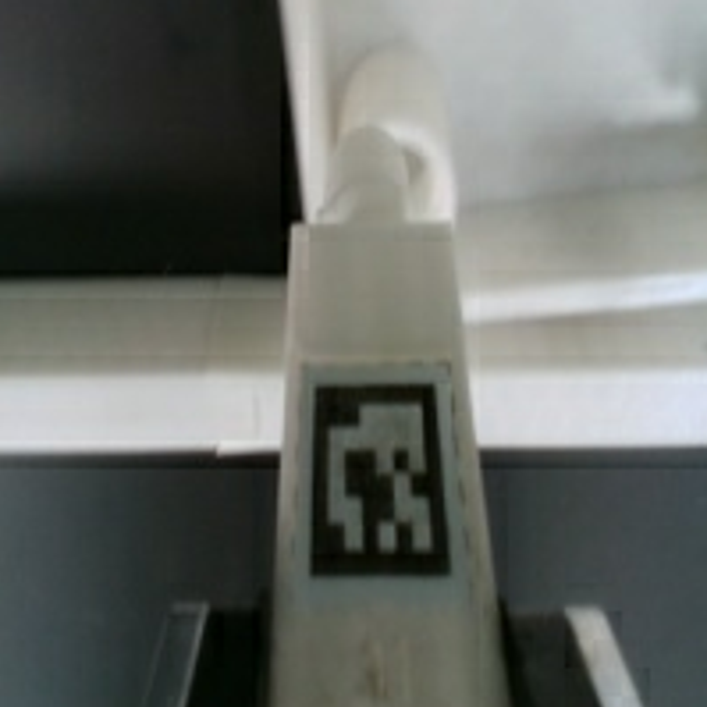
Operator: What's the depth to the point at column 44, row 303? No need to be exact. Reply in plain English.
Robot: About 200mm from the camera.
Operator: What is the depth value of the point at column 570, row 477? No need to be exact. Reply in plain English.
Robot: Depth: 246mm.
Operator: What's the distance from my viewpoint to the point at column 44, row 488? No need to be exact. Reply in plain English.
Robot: Its depth is about 250mm.
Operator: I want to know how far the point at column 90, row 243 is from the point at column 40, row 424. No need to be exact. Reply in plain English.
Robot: I get 39mm.
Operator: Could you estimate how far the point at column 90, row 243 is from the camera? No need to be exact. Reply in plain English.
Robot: Its depth is about 196mm.
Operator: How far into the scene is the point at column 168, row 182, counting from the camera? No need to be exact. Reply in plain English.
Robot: 186mm or so.
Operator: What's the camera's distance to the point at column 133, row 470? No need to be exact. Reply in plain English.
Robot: It's roughly 245mm from the lens.
